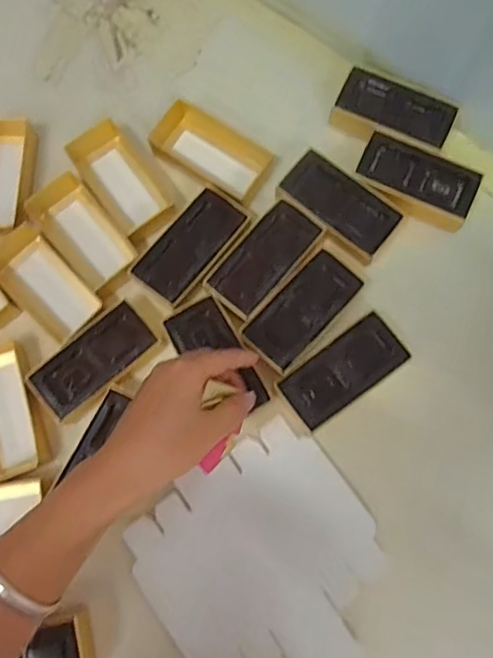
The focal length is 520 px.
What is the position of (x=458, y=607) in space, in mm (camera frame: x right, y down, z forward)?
(186, 244, 451)

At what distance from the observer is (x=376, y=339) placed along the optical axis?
0.45m

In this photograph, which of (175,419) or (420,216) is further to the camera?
(420,216)

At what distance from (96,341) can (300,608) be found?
29.0 cm

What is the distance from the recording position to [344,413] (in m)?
0.52

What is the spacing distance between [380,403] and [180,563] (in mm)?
240

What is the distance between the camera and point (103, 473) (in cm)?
31.2

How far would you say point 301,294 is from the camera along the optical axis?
1.547 ft

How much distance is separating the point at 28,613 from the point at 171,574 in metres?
0.17

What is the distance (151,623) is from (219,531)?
0.09 meters

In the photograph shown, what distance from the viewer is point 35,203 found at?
50.3 cm

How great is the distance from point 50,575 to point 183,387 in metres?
0.13

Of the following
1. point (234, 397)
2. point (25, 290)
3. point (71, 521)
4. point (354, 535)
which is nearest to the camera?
point (71, 521)

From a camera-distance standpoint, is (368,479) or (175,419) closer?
(175,419)

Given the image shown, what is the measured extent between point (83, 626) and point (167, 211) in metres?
0.37

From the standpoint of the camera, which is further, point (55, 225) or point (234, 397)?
point (55, 225)

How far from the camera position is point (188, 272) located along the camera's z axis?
49.0 cm

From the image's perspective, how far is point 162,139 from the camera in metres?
0.53

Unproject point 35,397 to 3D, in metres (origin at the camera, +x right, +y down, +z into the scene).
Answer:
(-0.188, 0.061, 0.459)

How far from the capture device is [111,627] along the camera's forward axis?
1.454 feet

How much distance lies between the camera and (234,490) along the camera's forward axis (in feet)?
1.50

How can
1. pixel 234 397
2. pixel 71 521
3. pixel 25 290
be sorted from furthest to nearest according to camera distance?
pixel 25 290 → pixel 234 397 → pixel 71 521

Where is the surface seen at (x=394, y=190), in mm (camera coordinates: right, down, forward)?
(141, -132, 492)
